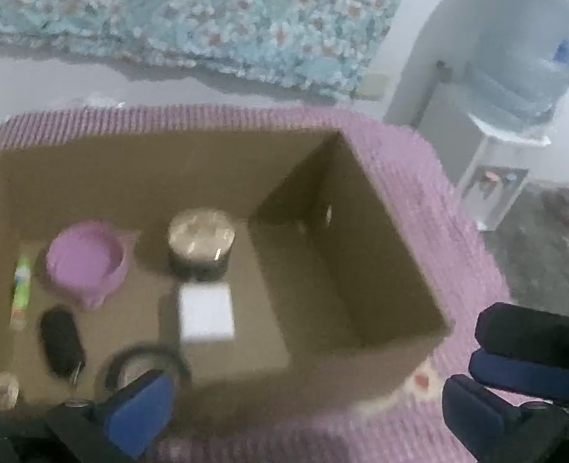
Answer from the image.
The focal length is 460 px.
camera to the green-and-white tube near (21, 292) distance pls
about 33.0 centimetres
camera to the surface at (463, 357) distance pls
about 38.7 centimetres
camera to the purple striped cloth near (307, 456) distance pls
about 30.3 centimetres
camera to the dispenser near (535, 42) distance pls
about 84.7 centimetres
camera to the surface at (63, 1) distance pls
about 77.4 centimetres
